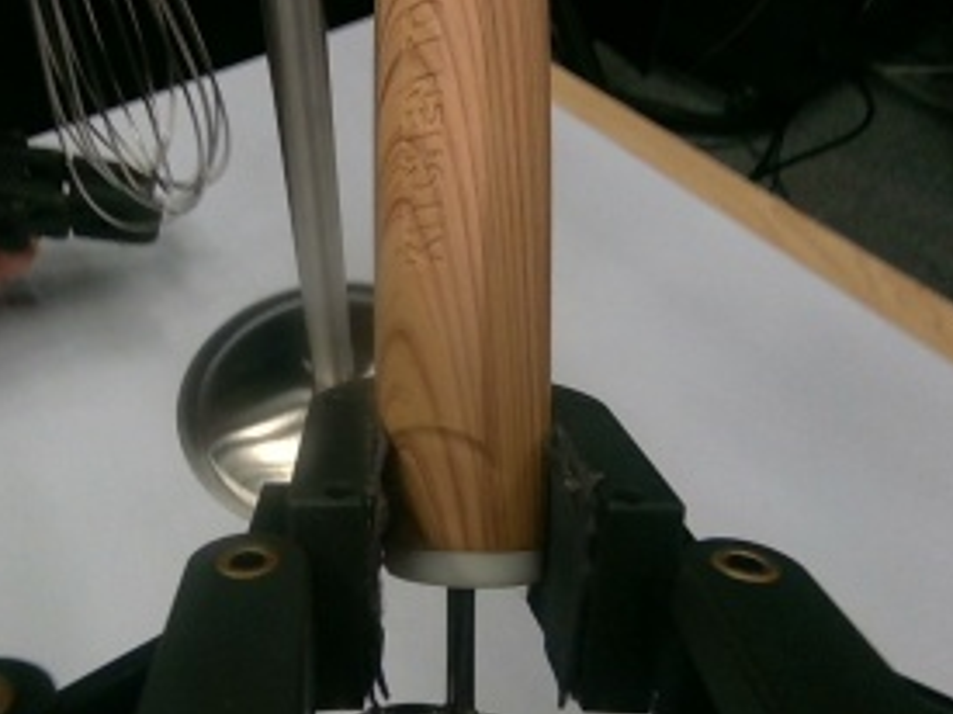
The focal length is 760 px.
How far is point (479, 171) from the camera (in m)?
0.090
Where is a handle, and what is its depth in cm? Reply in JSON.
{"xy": [462, 258], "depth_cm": 9.0}
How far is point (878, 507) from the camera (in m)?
0.313
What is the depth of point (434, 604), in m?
0.293
